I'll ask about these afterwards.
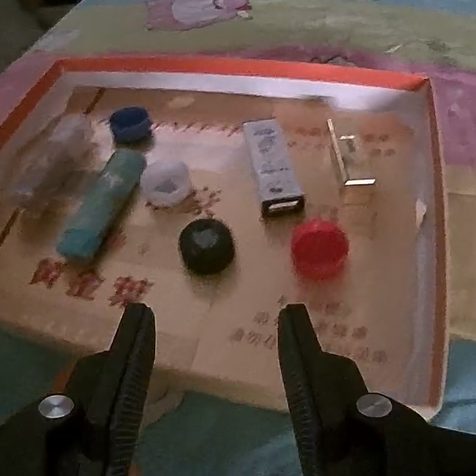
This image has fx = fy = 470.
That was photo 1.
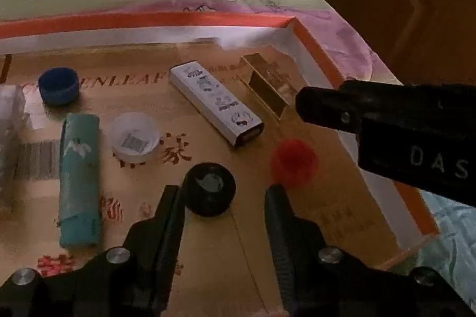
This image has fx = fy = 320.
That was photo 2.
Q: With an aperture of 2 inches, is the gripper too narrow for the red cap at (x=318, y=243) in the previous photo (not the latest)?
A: no
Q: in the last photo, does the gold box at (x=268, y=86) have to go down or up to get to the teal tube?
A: down
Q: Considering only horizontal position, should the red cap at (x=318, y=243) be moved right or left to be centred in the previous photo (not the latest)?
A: left
